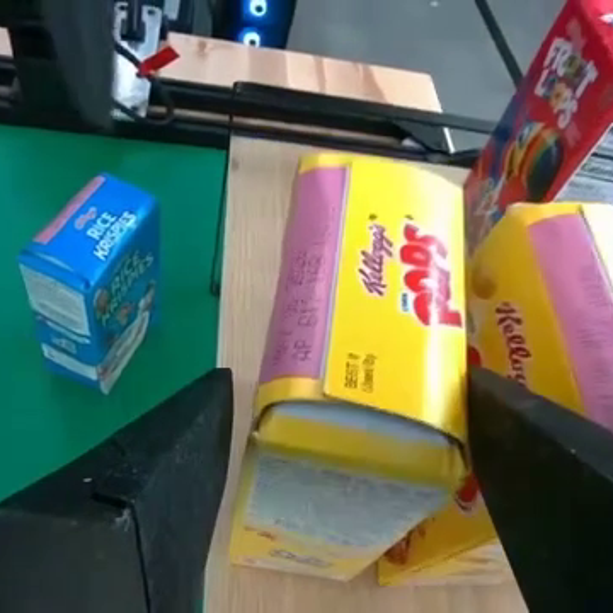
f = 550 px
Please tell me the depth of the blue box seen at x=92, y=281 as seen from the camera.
27.0 cm

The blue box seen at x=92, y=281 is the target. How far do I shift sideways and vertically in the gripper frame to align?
left: 11.7 cm, then down: 2.9 cm

